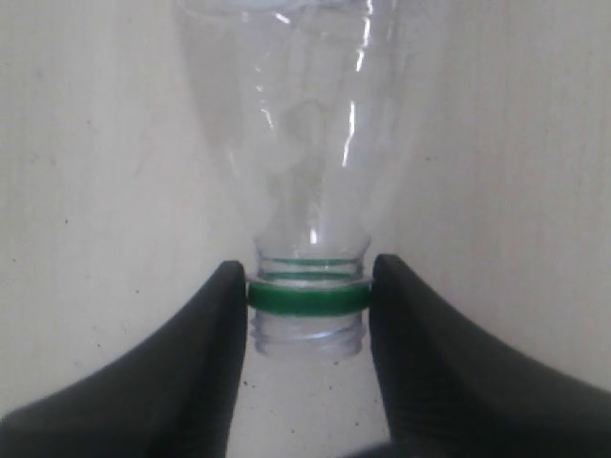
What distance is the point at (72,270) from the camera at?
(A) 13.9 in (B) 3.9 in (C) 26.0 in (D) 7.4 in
(D)
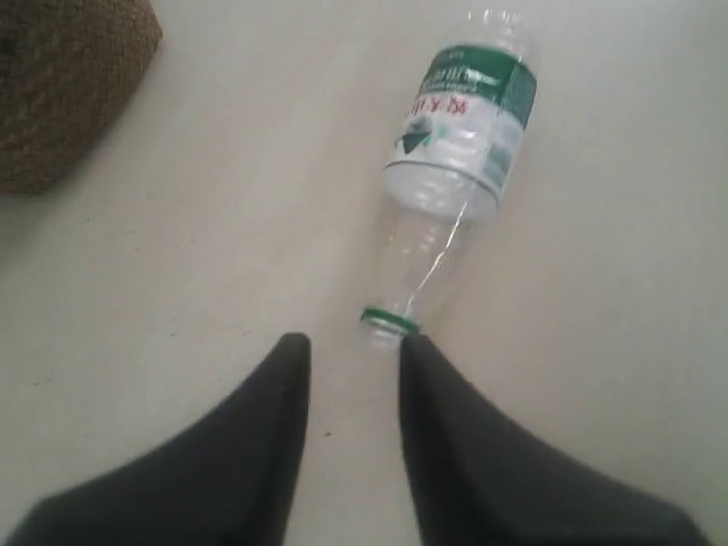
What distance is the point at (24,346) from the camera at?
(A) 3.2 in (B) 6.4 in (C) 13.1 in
(C)
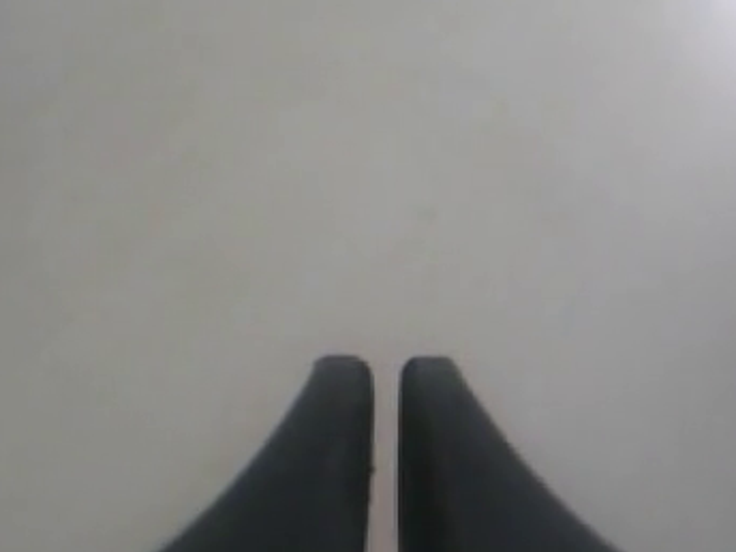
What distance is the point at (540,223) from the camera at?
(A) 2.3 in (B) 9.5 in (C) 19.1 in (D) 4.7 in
(C)
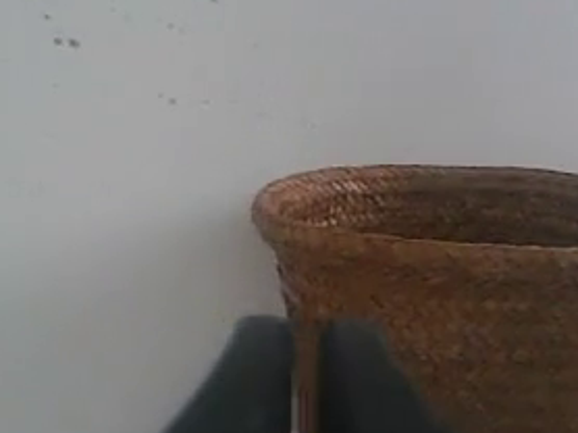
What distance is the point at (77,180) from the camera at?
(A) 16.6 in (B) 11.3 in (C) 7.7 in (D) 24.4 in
(D)
